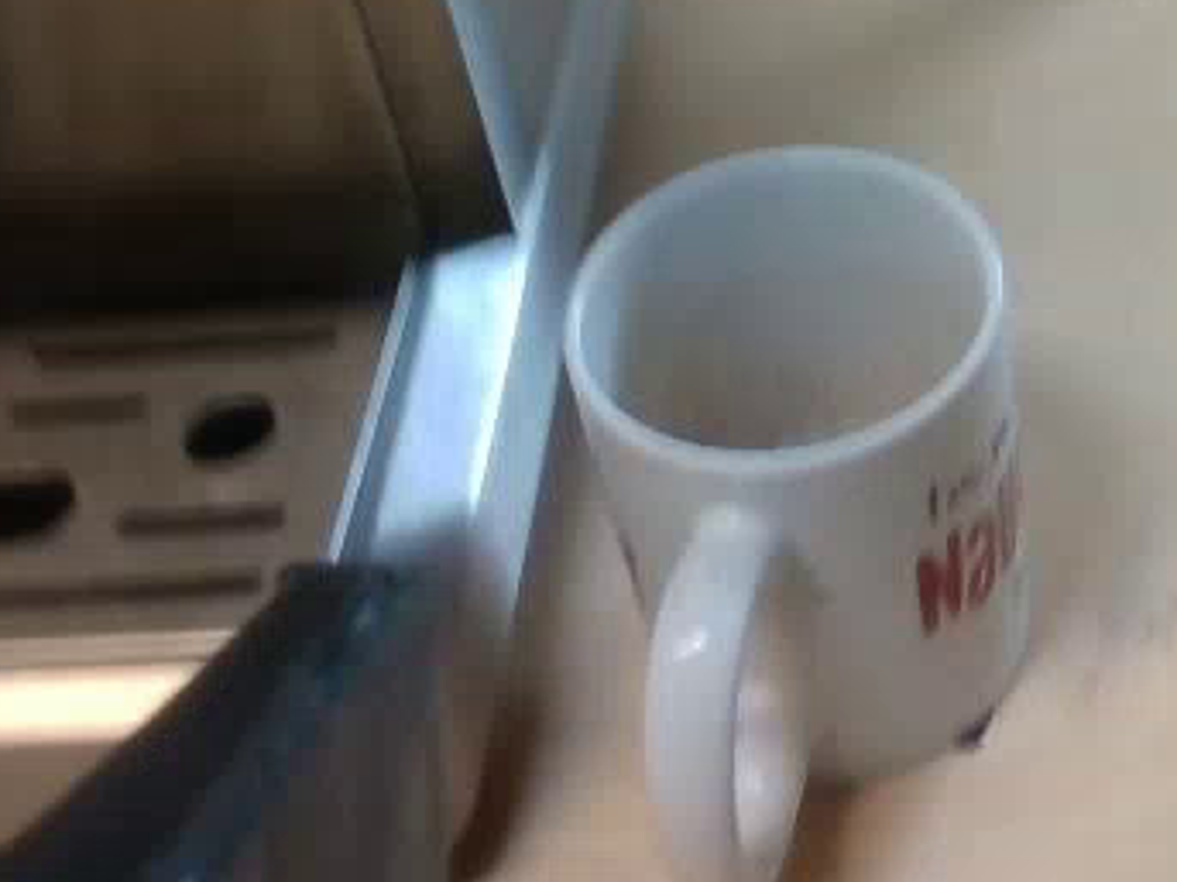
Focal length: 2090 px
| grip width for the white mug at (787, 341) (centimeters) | 7.3 |
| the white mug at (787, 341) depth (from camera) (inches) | 16.8 |
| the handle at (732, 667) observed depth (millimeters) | 340 |
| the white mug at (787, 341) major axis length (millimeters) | 122 |
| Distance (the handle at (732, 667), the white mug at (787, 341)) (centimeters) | 10.0 |
